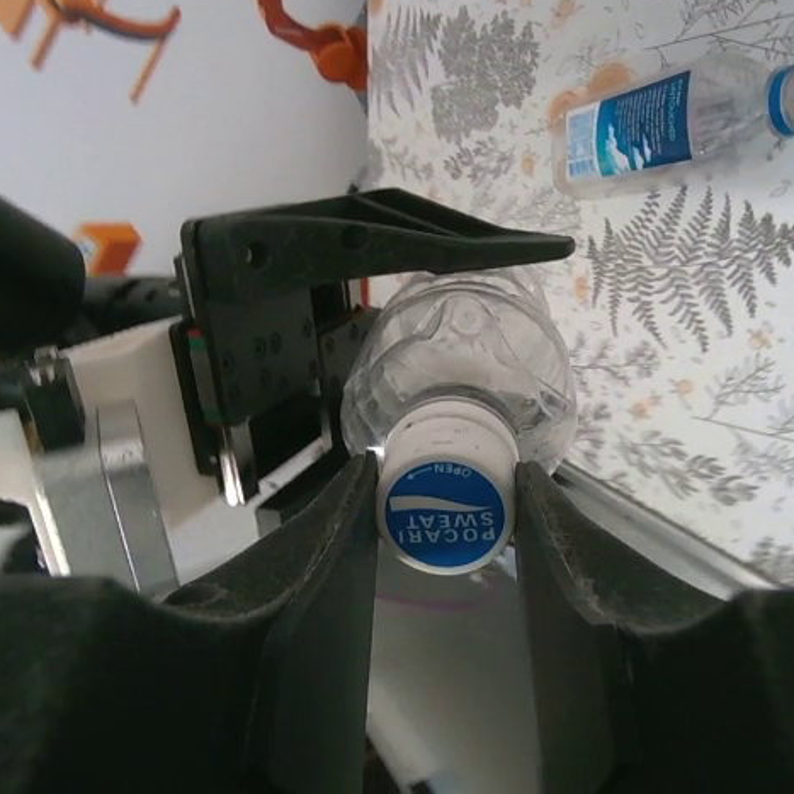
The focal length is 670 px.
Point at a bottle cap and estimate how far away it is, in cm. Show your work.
Location: (451, 449)
Edge pixels: (440, 574), (453, 401)
Apparent size = √((453 − 440)² + (574 − 401)²) = 173 px
Real size ≈ 3.7 cm
Distance from the camera = focal length × real size / apparent size = 670 × 3.7 / 173 = 14.3 cm
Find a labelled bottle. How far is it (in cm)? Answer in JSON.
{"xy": [641, 138], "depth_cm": 33.5}
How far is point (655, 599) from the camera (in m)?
0.072
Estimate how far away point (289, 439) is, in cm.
23.5
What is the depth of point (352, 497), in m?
0.115
